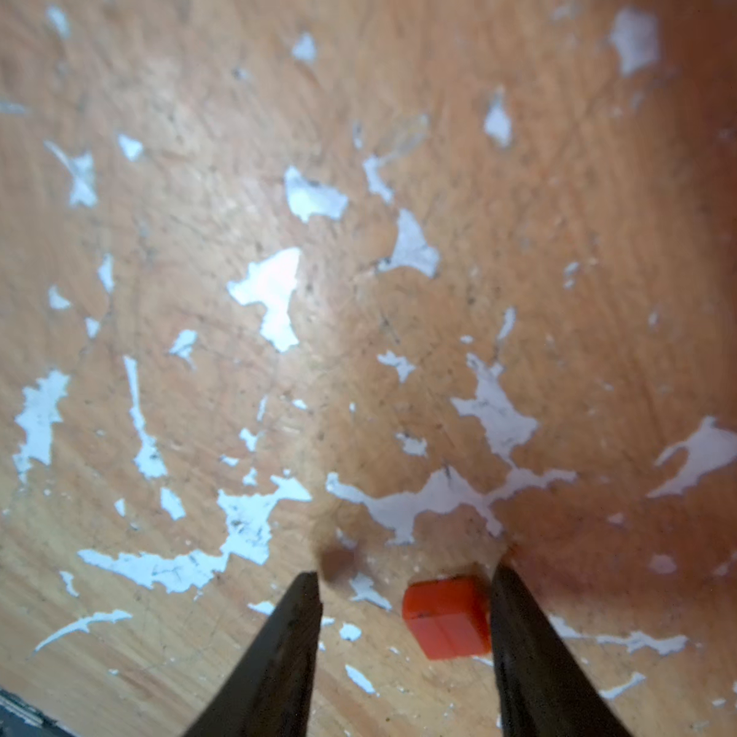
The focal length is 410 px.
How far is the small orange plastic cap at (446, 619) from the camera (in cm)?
9.9
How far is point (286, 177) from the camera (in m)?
0.060
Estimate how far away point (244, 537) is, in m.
0.098
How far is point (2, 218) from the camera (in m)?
0.068
